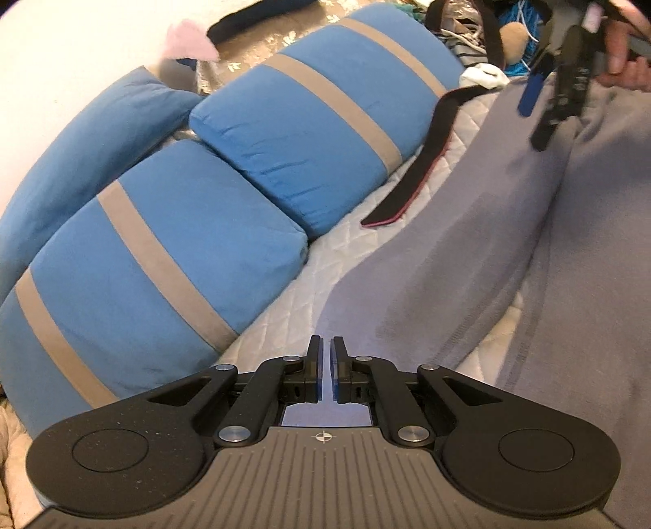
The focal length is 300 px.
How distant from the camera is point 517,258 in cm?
19.6

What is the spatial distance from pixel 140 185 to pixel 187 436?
17.85 inches

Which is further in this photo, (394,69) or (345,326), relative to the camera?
(394,69)

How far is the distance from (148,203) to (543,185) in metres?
0.49

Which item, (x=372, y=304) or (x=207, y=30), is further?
(x=207, y=30)

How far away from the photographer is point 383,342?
0.731ft

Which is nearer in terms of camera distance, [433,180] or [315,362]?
[315,362]

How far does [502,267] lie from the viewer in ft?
0.65

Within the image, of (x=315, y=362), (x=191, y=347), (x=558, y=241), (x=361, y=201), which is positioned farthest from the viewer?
(x=361, y=201)

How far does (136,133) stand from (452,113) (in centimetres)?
57.9

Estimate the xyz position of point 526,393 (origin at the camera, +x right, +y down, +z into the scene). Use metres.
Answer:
(0.114, 0.066, 0.132)

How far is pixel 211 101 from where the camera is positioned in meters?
0.43

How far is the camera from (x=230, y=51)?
1.643 feet

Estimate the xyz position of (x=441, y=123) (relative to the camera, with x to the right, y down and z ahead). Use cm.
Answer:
(21.1, -27.0, 46.0)

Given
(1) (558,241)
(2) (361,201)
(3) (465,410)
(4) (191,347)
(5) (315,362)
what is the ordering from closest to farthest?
(3) (465,410)
(5) (315,362)
(1) (558,241)
(4) (191,347)
(2) (361,201)

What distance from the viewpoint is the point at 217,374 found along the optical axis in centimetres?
9.2

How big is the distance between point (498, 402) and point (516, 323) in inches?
5.42

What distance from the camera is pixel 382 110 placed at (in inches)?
18.54

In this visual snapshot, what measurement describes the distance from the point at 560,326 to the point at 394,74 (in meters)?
0.54

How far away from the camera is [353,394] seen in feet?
0.34

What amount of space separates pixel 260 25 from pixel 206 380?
743 mm

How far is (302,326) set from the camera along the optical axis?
344 millimetres

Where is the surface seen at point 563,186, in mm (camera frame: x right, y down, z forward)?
(217, -80, 199)
